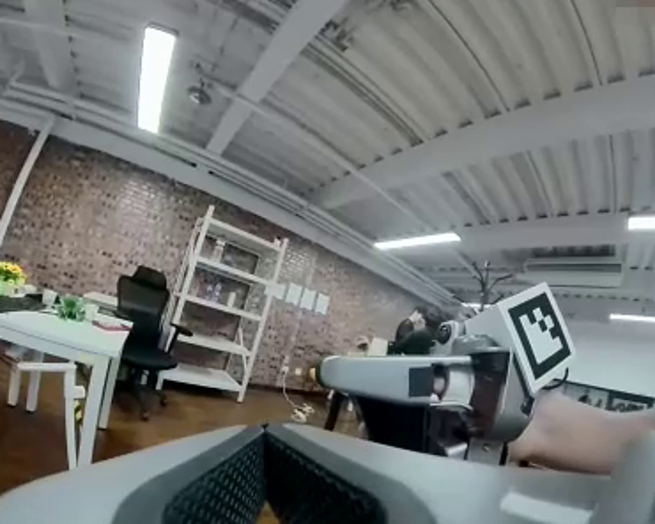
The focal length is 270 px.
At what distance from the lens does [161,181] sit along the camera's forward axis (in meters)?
2.853

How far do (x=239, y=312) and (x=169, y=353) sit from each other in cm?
91.8

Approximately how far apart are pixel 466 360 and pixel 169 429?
217.5cm

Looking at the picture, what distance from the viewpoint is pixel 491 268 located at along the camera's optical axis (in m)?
4.671

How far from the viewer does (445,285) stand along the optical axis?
5.631 meters

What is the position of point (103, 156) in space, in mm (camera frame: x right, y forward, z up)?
(-2545, 2401, 1366)

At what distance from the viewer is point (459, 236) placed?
2942mm

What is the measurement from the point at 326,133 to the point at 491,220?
7.984 feet

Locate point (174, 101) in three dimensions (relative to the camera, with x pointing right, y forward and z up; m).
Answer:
(-1.556, 2.426, 1.823)

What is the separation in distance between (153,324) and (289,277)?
2.164 metres

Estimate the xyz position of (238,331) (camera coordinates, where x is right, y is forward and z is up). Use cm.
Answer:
(-116.2, 331.1, -92.4)

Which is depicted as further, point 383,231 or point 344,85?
point 383,231

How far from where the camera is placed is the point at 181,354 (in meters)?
2.817

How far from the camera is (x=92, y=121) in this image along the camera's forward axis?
207.9cm

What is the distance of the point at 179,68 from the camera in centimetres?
199.5

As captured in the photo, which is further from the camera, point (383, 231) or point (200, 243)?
point (383, 231)

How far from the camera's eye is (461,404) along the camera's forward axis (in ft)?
0.542

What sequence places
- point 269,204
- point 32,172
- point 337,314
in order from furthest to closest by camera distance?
point 337,314 → point 269,204 → point 32,172

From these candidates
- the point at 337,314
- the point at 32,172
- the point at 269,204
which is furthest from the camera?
the point at 337,314

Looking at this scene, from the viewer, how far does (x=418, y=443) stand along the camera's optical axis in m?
0.186

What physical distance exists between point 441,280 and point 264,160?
413.4 cm

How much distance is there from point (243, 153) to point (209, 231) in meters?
1.175

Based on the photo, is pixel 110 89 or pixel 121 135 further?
pixel 121 135
